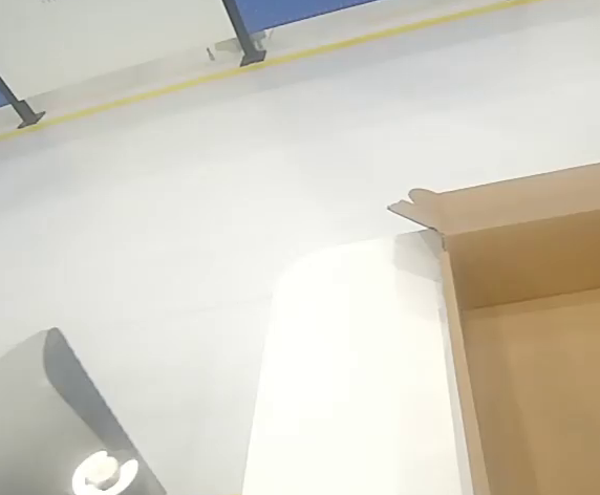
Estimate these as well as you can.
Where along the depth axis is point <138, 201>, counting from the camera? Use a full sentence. From the look of it, point <138, 201> is 2.4 meters from the camera.
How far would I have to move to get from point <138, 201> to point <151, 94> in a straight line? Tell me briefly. distance from point <138, 201> to point <151, 94> is roughly 1.2 meters
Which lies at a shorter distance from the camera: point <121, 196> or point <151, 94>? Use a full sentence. Weighing point <121, 196> against point <151, 94> for camera distance, the nearer is point <121, 196>.
